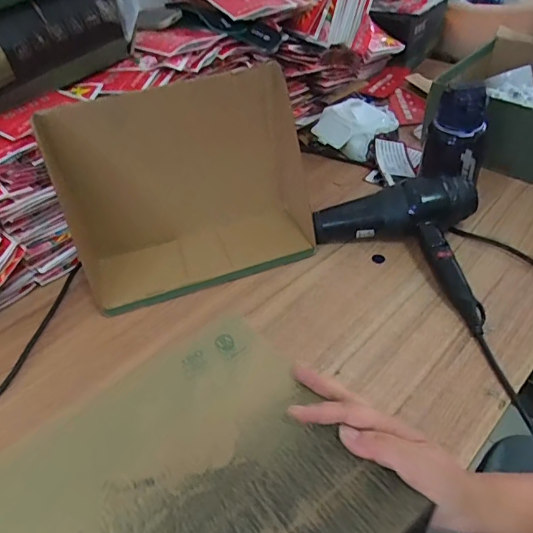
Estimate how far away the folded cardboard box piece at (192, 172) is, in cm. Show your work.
Edge pixels: (63, 215), (300, 145)
Actual size: about 34.7 cm
Size in the image = sqrt((300 - 63)^2 + (215 - 145)^2) = 247 px
Focal length: about 460 px
Distance = focal length * actual size / size in the image = 460 * 34.7 / 247 = 64.6 cm
